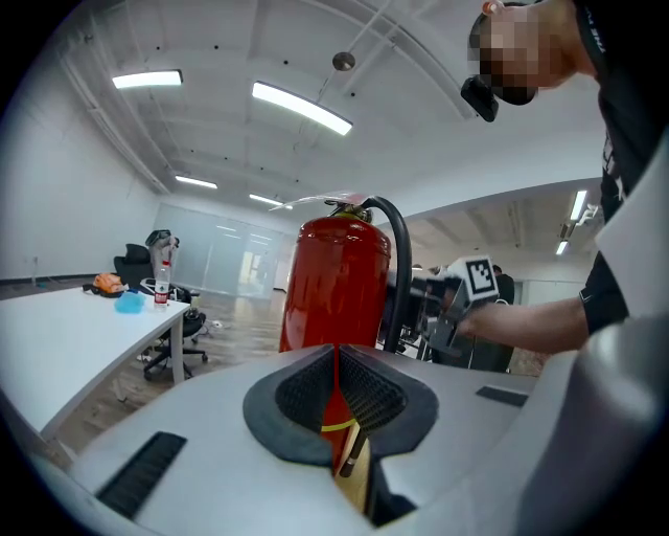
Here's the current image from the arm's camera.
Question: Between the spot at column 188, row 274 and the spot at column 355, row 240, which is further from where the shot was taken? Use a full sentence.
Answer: Between the spot at column 355, row 240 and the spot at column 188, row 274, the greater distance from the camera belongs to the spot at column 188, row 274.

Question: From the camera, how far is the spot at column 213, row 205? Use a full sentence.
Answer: The spot at column 213, row 205 is at a depth of 4.26 m.

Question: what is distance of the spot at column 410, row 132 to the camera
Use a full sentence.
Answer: The photo places the spot at column 410, row 132 at a depth of 2.09 m.

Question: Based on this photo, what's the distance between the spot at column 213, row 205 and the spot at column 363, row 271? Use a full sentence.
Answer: The spot at column 363, row 271 lies at a distance from the spot at column 213, row 205 of about 6.12 m.

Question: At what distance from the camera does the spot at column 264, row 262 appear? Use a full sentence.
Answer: The depth of the spot at column 264, row 262 is 5.11 m.

